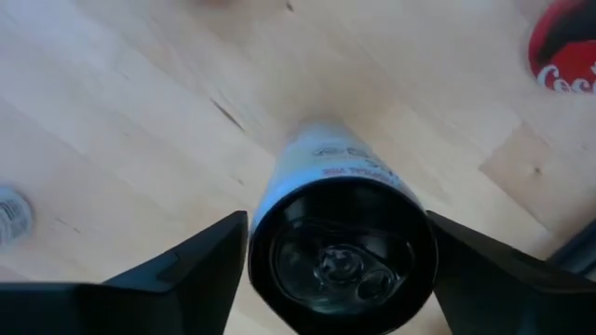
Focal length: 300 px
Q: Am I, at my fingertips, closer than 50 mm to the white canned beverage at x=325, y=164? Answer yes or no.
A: Yes.
